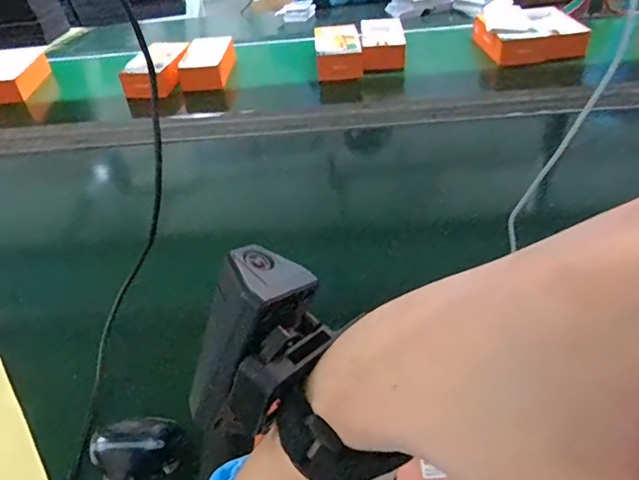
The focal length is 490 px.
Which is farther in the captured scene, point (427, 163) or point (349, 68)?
point (349, 68)

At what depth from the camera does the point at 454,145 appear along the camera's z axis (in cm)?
92.1

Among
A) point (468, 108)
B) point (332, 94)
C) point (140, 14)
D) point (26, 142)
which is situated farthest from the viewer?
point (140, 14)

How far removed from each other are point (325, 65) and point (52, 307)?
2.353 ft

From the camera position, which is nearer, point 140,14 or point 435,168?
point 435,168

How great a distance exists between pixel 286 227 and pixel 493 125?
17.17 inches

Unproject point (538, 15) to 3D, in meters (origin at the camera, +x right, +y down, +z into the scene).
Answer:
(0.520, -0.535, 1.192)

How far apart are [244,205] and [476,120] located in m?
0.466

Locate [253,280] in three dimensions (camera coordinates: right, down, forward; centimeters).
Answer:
(-2.3, 1.4, 17.0)

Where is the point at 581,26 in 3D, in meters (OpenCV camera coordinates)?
(0.561, -0.456, 1.072)

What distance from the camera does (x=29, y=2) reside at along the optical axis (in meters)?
1.300

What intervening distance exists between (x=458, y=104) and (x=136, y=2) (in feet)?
5.935

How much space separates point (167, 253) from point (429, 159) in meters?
0.544

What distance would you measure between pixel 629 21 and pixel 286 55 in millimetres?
1077

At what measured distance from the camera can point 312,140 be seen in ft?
3.010

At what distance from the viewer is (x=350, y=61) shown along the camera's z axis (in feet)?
3.477

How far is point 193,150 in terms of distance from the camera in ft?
2.988

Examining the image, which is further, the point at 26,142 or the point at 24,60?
the point at 24,60

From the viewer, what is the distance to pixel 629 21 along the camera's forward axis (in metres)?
1.062

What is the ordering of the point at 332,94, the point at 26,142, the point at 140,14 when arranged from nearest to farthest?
the point at 26,142
the point at 332,94
the point at 140,14

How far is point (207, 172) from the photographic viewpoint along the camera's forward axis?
3.080 feet

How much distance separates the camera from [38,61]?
1173 mm

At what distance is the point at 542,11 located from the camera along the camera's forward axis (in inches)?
46.23
